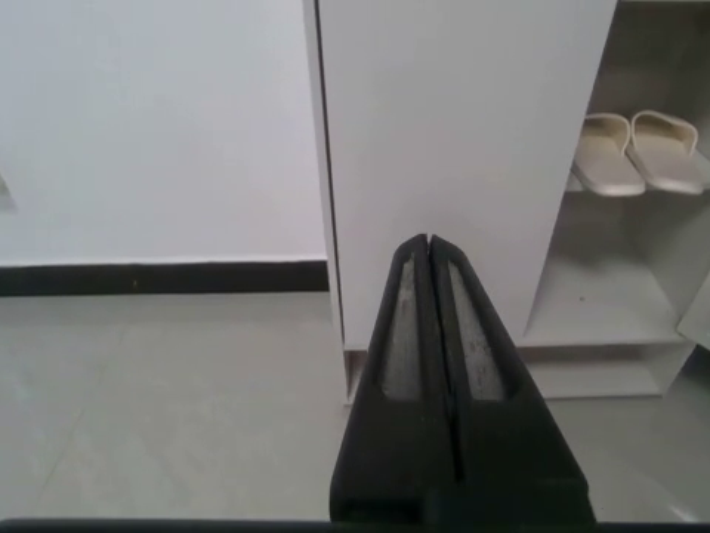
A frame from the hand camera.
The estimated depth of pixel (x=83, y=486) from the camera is 56.4 centimetres.
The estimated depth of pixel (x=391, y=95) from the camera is 35.8 centimetres.
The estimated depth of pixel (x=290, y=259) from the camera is 72.7 centimetres.
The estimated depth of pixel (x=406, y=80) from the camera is 35.2 centimetres.
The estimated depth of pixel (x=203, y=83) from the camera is 58.1 centimetres.
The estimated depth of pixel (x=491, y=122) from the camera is 37.1 centimetres.
